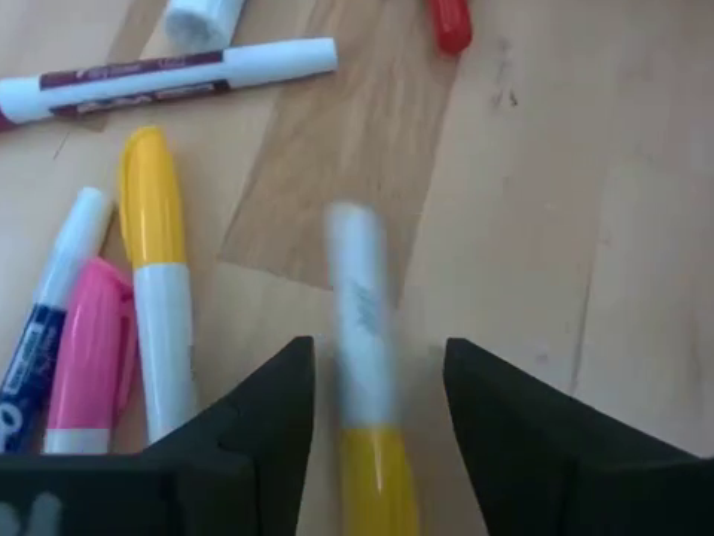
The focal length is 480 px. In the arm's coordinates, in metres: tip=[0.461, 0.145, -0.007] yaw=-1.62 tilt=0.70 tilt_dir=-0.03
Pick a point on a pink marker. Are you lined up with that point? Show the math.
Pink marker: at (100, 334)
Where the gripper would land if lowered vertically: (383, 352)
Error right in the picture ≈ -0.061 m
Error up in the picture ≈ 0.003 m
Picture right, in the arm's axes = (cos(yaw), sin(yaw)) = (cos(-1.62), sin(-1.62)) = (-0.049, -0.999)
Picture up, in the arm's axes = (-sin(yaw), cos(yaw)) = (0.999, -0.049)
Move = error right × picture right + error up × picture up = -0.061 × (-0.049, -0.999) + 0.003 × (0.999, -0.049) = (0.006, 0.061) m
New position = tip + move = (0.461, 0.145) + (0.006, 0.061) = (0.467, 0.206) m
Distance to move = √(0.006² + 0.061²) = 0.061 m
Lined up (within 0.02 m)? 0.061 ≥ 0.02, so no
